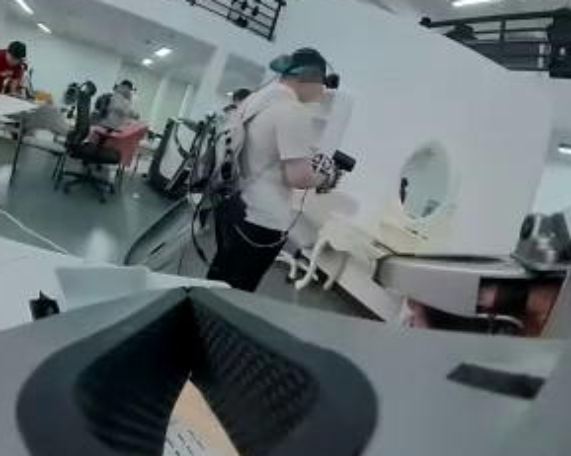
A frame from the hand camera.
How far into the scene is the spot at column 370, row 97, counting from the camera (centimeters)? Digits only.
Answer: 286.0
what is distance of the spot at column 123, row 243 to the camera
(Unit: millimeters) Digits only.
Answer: 2170
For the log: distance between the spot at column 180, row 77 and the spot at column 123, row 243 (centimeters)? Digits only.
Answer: 360.6
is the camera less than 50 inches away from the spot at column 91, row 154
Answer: No
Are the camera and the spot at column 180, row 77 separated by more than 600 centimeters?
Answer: No
